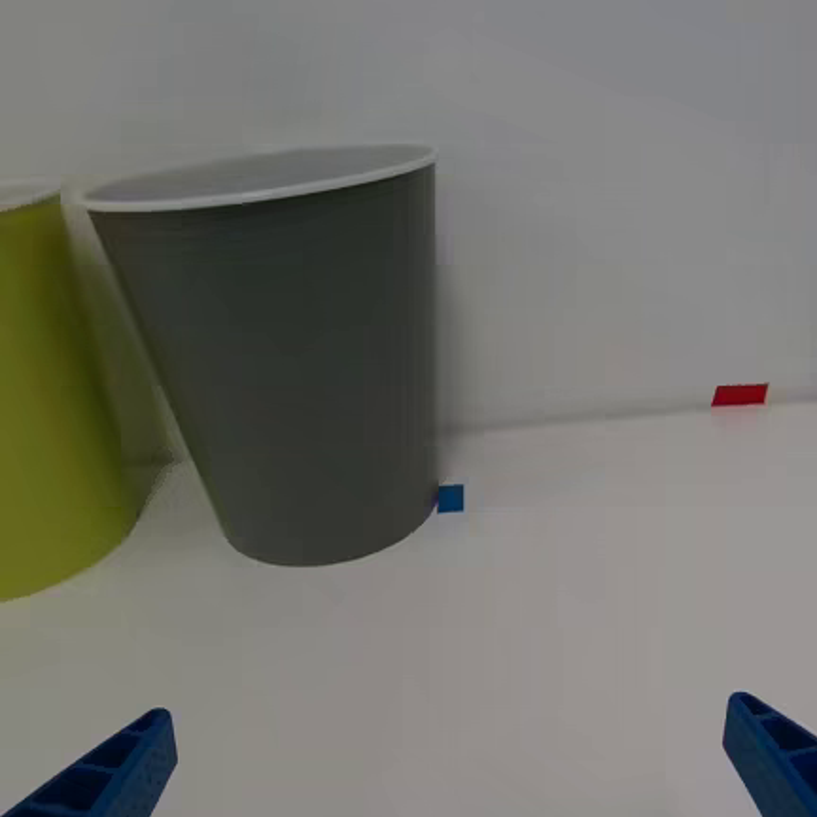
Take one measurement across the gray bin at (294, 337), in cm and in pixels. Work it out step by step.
Actual span ≈ 27.9 cm
Opposite edges: (255, 158), (325, 562)
Span in pixels = √((325 - 255)² + (562 - 158)²) = 410 px
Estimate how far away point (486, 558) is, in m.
0.471
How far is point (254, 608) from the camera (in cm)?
44.8
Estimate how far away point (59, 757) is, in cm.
35.9
